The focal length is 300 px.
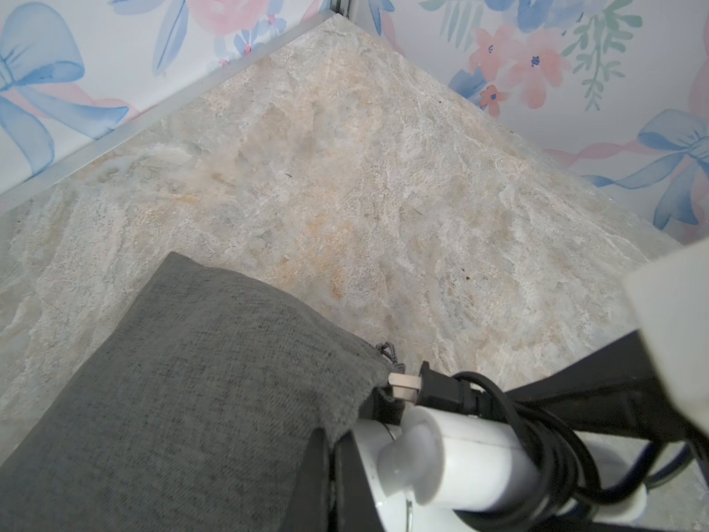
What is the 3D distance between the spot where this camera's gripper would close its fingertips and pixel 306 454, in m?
0.018

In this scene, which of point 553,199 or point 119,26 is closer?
point 119,26

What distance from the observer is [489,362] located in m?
0.313

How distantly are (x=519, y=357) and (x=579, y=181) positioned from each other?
11.65 inches

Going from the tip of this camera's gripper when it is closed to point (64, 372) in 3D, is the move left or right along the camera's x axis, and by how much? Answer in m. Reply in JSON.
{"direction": "left", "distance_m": 0.226}

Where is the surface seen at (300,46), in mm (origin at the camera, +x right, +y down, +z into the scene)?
(-84, -312, 453)

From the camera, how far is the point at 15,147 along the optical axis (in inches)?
10.52

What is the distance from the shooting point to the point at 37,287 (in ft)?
0.780

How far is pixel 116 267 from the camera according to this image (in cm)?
26.0

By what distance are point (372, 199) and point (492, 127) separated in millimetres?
250

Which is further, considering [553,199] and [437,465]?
[553,199]

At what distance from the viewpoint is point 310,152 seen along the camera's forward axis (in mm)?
370

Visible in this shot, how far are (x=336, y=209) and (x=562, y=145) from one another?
0.419 metres

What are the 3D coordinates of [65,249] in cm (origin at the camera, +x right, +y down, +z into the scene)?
(-27.0, -1.4, 25.6)

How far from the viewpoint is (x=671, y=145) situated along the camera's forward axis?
0.448 meters

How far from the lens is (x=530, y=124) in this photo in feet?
1.729

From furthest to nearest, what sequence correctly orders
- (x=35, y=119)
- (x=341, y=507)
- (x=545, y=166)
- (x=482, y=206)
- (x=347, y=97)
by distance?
(x=545, y=166)
(x=347, y=97)
(x=482, y=206)
(x=35, y=119)
(x=341, y=507)

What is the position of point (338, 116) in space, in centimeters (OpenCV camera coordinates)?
(-2.4, -19.0, 40.8)

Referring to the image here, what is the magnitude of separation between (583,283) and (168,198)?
0.490 m

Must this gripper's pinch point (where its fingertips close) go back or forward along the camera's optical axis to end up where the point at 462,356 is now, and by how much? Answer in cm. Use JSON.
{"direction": "forward", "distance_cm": 21.4}

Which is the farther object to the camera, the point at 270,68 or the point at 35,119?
the point at 270,68

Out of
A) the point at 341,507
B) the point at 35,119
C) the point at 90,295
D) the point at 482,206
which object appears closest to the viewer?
the point at 341,507

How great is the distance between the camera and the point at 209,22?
369 millimetres

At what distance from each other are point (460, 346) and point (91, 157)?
0.443 meters

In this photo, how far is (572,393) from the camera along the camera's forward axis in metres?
0.129

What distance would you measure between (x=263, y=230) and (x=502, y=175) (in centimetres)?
33.5

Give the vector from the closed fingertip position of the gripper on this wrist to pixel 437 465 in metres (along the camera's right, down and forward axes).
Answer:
(0.036, 0.012, 0.010)
